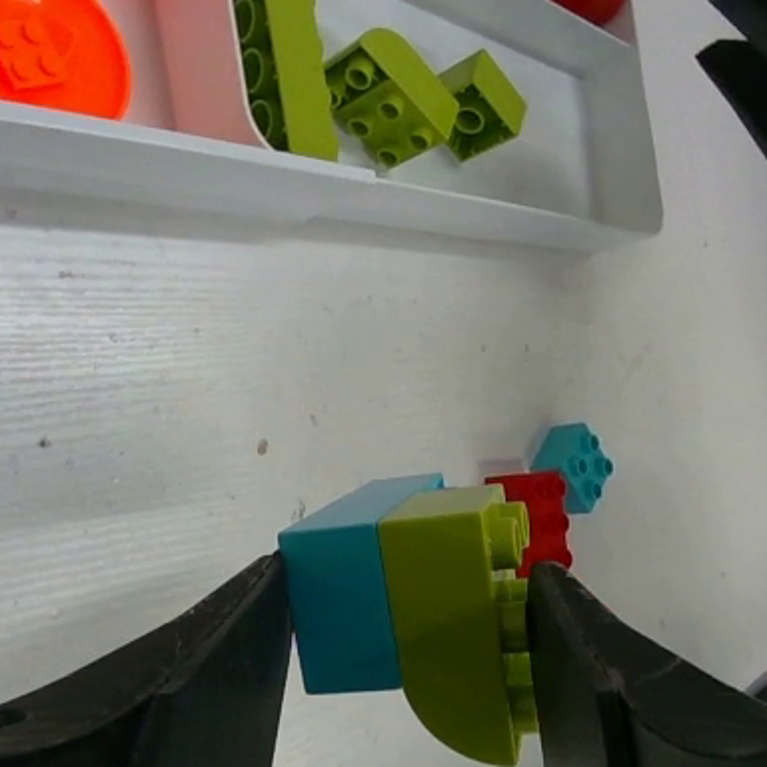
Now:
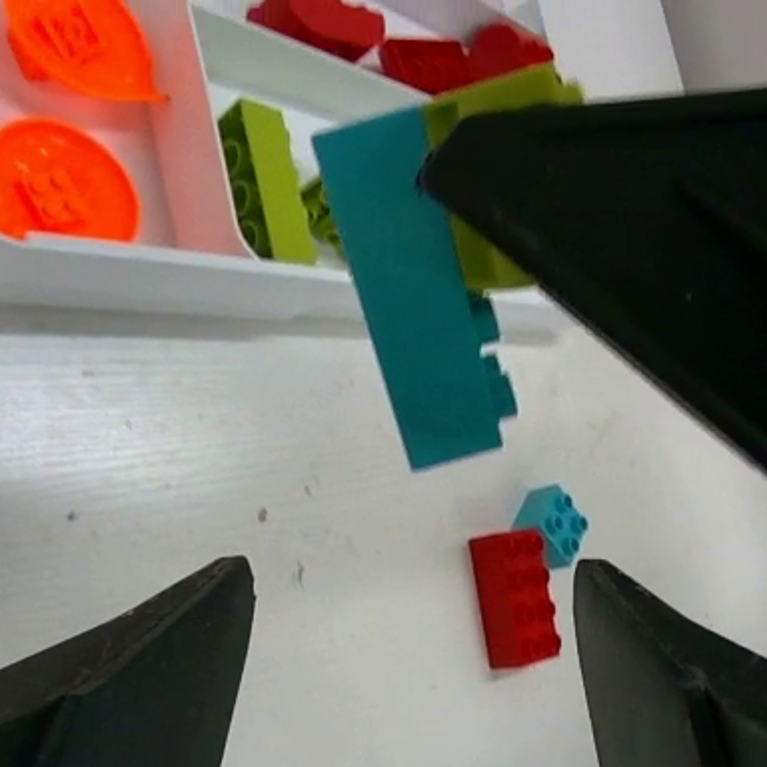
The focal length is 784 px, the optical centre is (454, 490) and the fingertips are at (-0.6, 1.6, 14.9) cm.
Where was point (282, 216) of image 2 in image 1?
[301, 98]
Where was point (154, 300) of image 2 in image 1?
[147, 191]
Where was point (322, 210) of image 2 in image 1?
[348, 93]
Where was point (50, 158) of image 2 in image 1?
[20, 4]
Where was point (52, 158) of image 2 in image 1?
[22, 4]
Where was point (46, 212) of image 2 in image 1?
[15, 72]
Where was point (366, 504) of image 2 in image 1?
[378, 437]
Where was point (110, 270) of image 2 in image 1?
[94, 152]
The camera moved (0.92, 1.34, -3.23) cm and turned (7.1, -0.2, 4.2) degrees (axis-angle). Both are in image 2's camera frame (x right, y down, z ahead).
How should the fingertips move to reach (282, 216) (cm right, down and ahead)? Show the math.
Same point in image 1: (301, 98)
Lens distortion: small
Without the rotation = (301, 98) rotated by (-7.1, 0.2, -4.2) degrees = (288, 224)
Shift in y = 224 - 216 = 8 px, too small to triangulate
Depth by eye ≈ 28.5 cm
Right of the camera = (x - centre x) × depth / focal length = (282 - 454) × 28.5 / 784 = -6.3 cm
Down from the camera = (y - centre y) × depth / focal length = (216 - 490) × 28.5 / 784 = -10.0 cm
Offset = (right, down, depth) - fingertips = (-6.3, -10.0, 28.5) - (-0.6, 1.6, 14.9) = (-5.7, -11.6, 13.6) cm
Would the fingertips close on that exact spot? no
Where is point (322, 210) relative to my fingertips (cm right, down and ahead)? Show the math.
Same point in image 1: (348, 93)
Lens distortion: small
Without the rotation = (348, 93) rotated by (-7.1, 0.2, -4.2) degrees = (332, 217)
Shift in x = 332 - 322 = 10 px
Pixels from centre = 332 - 454 = -122 px
Depth = (focal length × move right - pixels from centre × move ahead) / shift = (784 × 0.92 - (-122) × (-3.23)) / 10 = (721.28 - 394.06) / 10 = 327.22 / 10 = 32.7 cm
Right of the camera = (x - centre x) × depth / focal length = (322 - 454) × 32.7 / 784 = -5.5 cm
Down from the camera = (y - centre y) × depth / focal length = (210 - 490) × 32.7 / 784 = -11.7 cm
Offset = (right, down, depth) - fingertips = (-5.5, -11.7, 32.7) - (-0.6, 1.6, 14.9) = (-4.9, -13.3, 17.8) cm
Would the fingertips close on that exact spot? no
